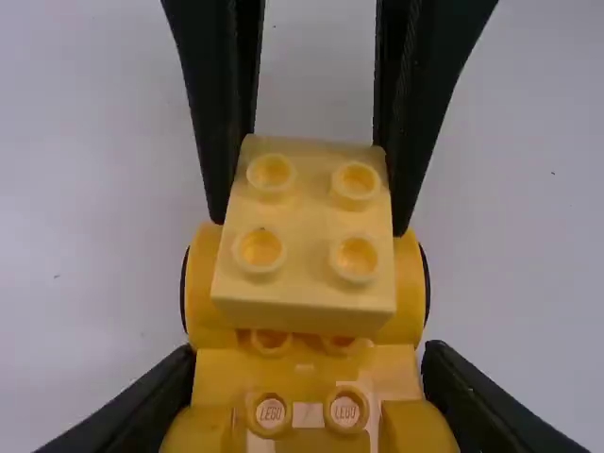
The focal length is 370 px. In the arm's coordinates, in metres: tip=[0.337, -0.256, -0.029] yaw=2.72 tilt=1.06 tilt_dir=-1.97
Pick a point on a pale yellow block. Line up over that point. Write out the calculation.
Pale yellow block: at (308, 213)
Spot straight below the gripper: (311, 363)
Gap right in the picture ≈ 0.000 m
Gap up in the picture ≈ 0.019 m
Picture right, in the arm's axes = (cos(yaw), sin(yaw)) = (cos(2.72), sin(2.72)) = (-0.912, 0.409)
Picture up, in the arm's axes = (-sin(yaw), cos(yaw)) = (-0.409, -0.912)
Move = gap right × picture right + gap up × picture up = 0.000 × (-0.912, 0.409) + 0.019 × (-0.409, -0.912) = (-0.008, -0.017) m
Target = tip + move = (0.337, -0.256) + (-0.008, -0.017) = (0.329, -0.273) m
Distance to move = √((-0.008)² + (-0.017)²) = 0.019 m
Already lined up (within 0.02 m)? 0.019 < 0.02, so yes
